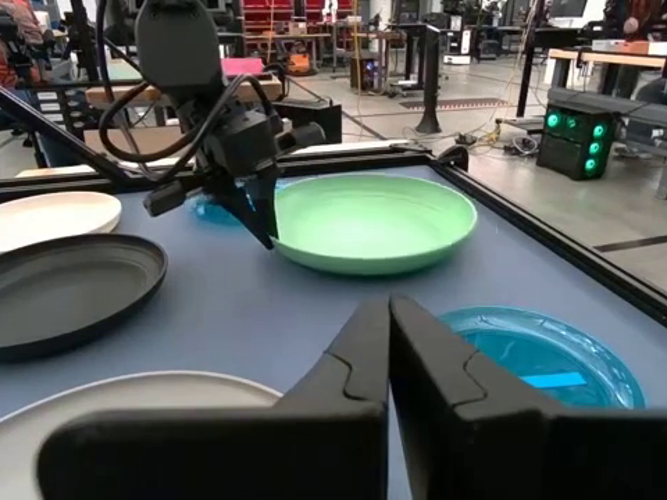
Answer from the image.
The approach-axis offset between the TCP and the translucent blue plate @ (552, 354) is 20 cm.
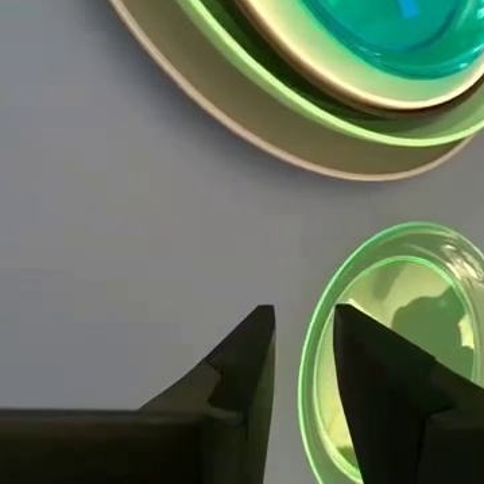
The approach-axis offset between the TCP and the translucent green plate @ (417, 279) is 12 cm.
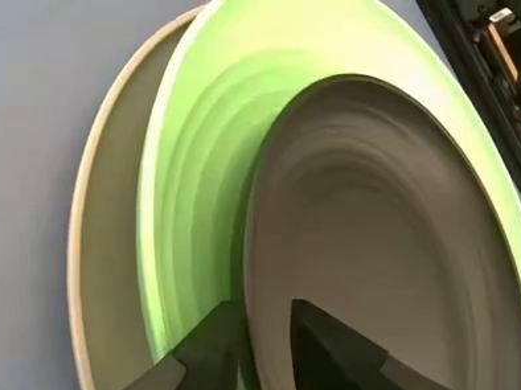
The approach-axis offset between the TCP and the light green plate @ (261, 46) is 9 cm.
